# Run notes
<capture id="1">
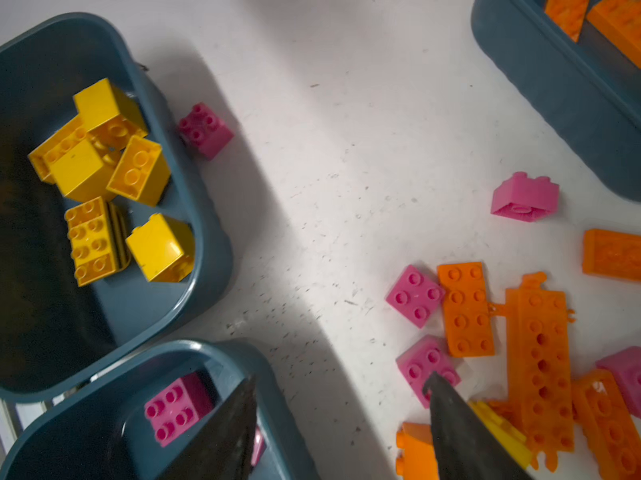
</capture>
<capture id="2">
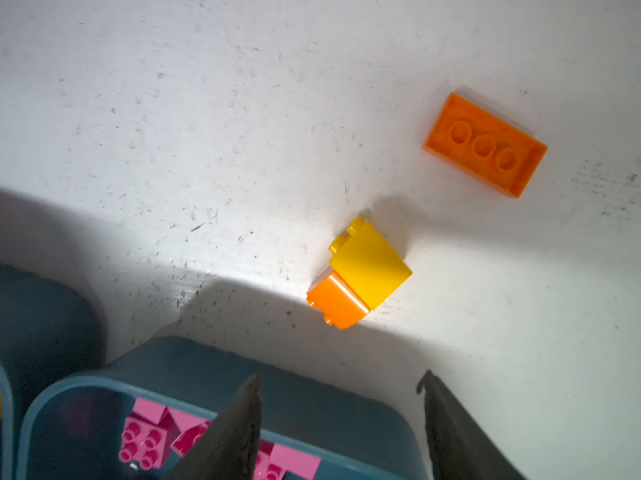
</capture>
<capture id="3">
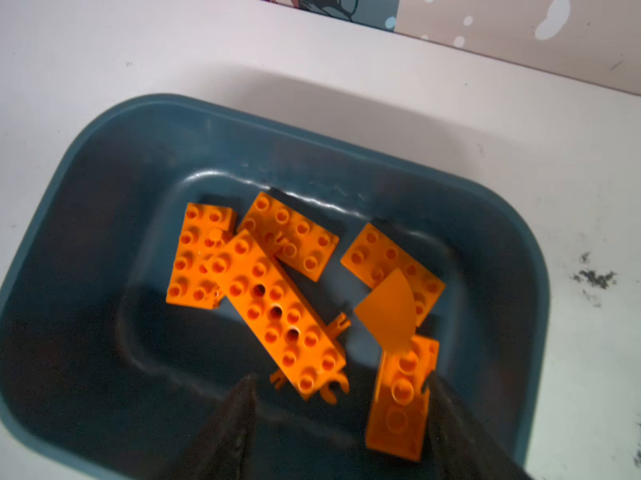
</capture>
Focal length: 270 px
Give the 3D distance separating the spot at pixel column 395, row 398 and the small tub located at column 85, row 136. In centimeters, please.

I get 21.5 centimetres.

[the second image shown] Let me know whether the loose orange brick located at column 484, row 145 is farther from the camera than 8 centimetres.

Yes.

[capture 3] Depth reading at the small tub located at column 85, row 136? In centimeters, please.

The depth is 14.8 centimetres.

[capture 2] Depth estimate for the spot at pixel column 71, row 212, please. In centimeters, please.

Maybe 21.3 centimetres.

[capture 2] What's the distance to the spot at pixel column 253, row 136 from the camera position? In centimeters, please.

It's roughly 18.2 centimetres from the lens.

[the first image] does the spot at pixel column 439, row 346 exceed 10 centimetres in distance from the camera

Yes.

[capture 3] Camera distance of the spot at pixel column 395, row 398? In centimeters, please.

The camera is 15.9 centimetres from the spot at pixel column 395, row 398.

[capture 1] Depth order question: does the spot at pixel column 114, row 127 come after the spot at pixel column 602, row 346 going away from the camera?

Yes.

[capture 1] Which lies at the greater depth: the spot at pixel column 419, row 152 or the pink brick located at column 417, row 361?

The spot at pixel column 419, row 152, it's more distant.

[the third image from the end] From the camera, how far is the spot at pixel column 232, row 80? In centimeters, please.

The depth is 26.8 centimetres.

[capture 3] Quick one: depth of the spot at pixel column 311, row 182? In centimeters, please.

Around 18.2 centimetres.

